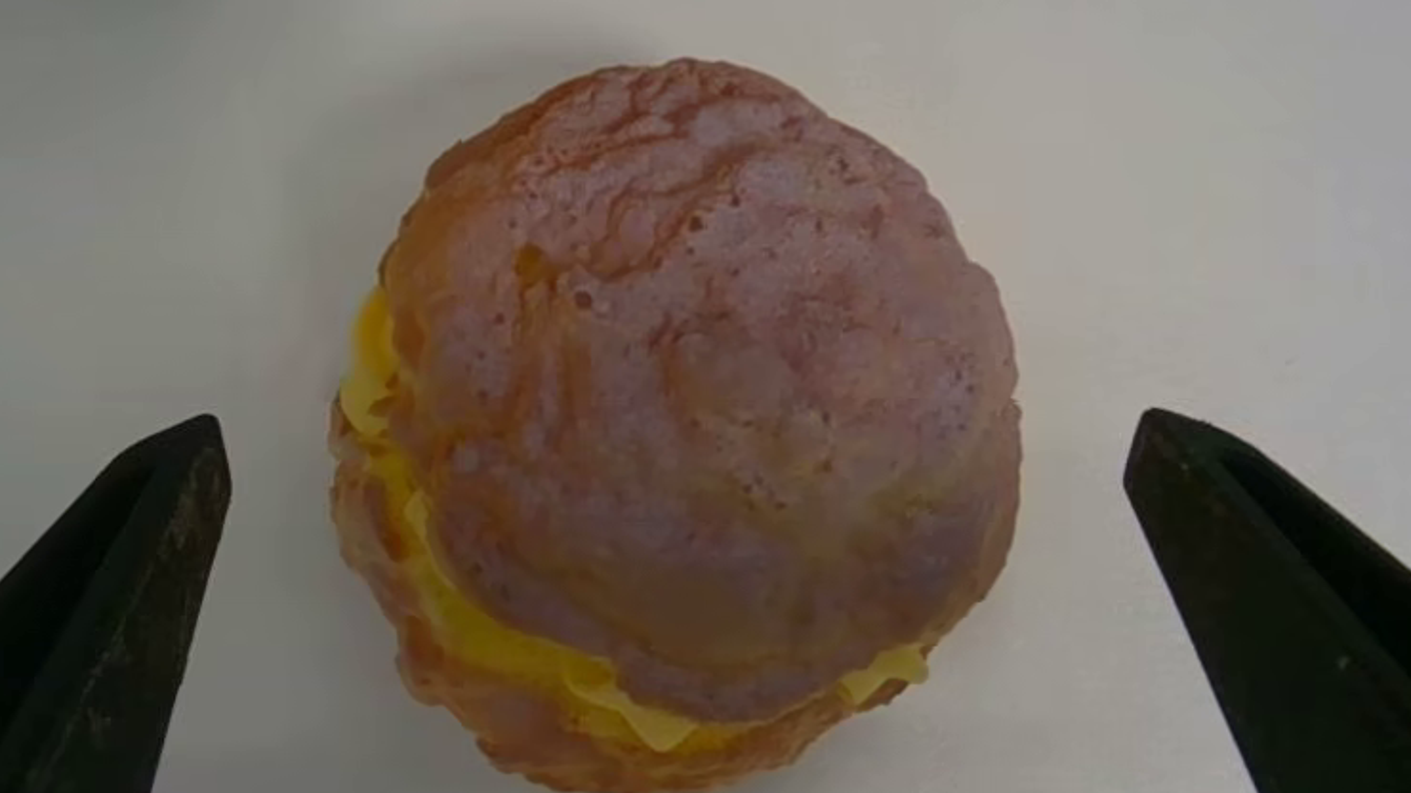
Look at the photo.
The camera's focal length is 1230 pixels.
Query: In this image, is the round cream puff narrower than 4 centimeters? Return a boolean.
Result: False
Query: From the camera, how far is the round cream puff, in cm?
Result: 10.5 centimeters
